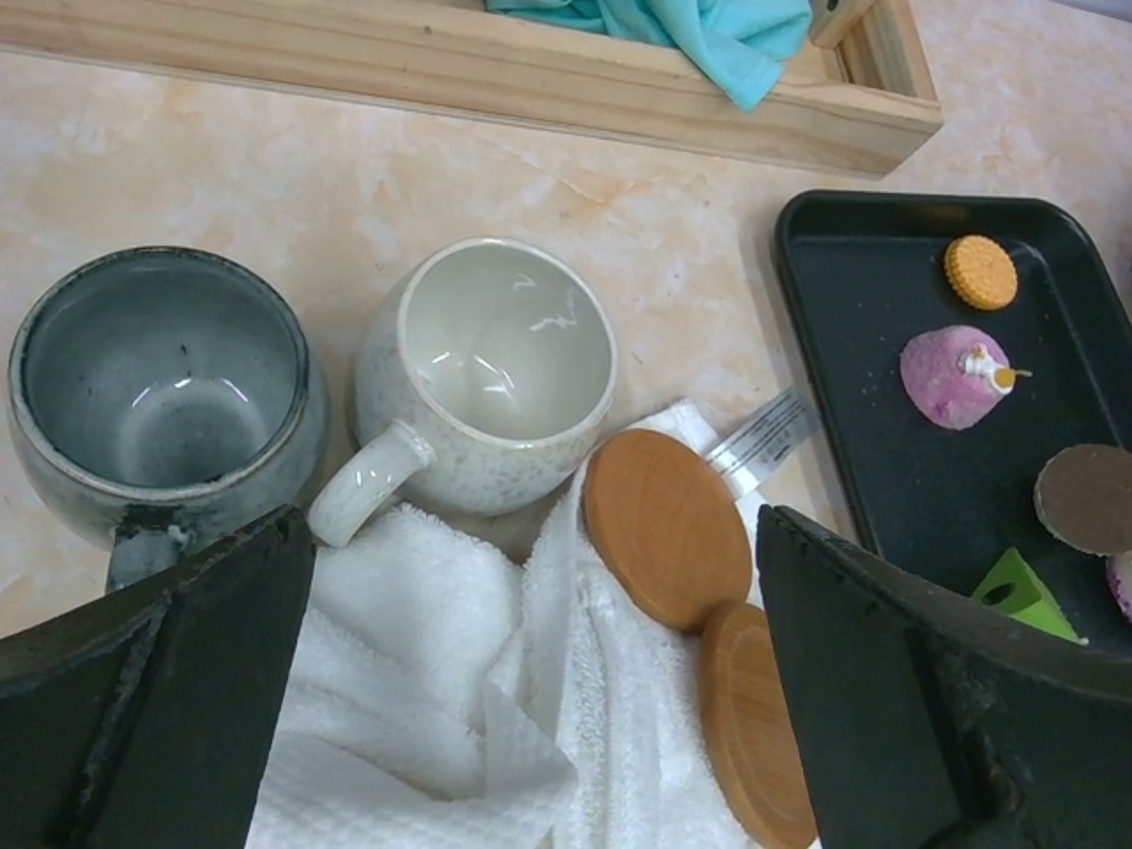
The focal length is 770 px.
Which way should the wrist shift in the image, right or left, to go from hovering above the orange disc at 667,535 to hovering above the white mug at 485,370? -> left
If the grey mug at 168,390 were shoved straight toward the orange disc, which way would it slide in the camera's view, left or right? -> right
If the pink sweet were moved slightly leftward in the frame, would it get farther from the white mug at 485,370 in the image? -> no
If your eyes travel down the frame, which of the orange disc or the grey mug at 168,390 is the final one they meet? -> the orange disc
